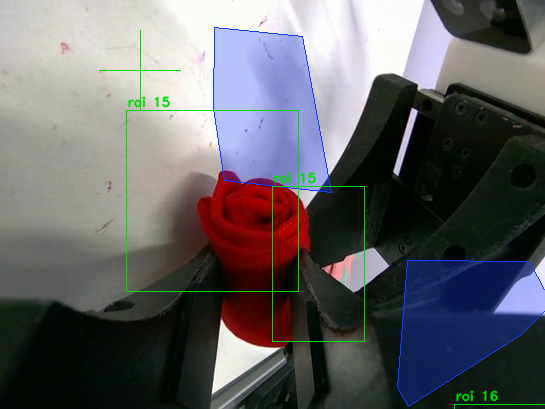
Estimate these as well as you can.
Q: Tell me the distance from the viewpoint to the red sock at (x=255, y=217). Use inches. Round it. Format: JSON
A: {"estimate_in": 5}
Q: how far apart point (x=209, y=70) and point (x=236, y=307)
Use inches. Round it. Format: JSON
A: {"estimate_in": 4}
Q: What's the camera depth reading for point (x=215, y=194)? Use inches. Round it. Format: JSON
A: {"estimate_in": 5}
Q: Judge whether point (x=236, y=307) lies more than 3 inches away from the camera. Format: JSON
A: {"estimate": true}
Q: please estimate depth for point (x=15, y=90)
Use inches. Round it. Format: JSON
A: {"estimate_in": 3}
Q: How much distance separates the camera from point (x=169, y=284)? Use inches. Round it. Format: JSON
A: {"estimate_in": 4}
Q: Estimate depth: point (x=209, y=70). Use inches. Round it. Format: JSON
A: {"estimate_in": 6}
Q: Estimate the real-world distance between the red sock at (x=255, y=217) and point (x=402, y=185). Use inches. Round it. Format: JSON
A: {"estimate_in": 4}
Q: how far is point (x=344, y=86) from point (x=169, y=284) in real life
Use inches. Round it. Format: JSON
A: {"estimate_in": 11}
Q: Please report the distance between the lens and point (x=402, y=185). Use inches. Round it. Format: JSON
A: {"estimate_in": 7}
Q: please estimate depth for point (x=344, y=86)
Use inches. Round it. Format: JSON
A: {"estimate_in": 13}
